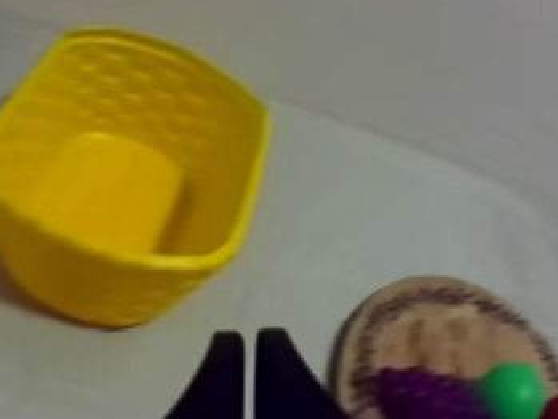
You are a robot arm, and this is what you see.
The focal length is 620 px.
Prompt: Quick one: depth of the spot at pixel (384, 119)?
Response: about 76.5 centimetres

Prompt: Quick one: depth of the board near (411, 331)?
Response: about 58.3 centimetres

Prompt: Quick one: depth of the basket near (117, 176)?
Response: about 54.5 centimetres

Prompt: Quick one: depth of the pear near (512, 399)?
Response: about 51.6 centimetres

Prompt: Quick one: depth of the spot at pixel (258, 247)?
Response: about 57.9 centimetres

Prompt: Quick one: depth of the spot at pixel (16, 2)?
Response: about 62.1 centimetres

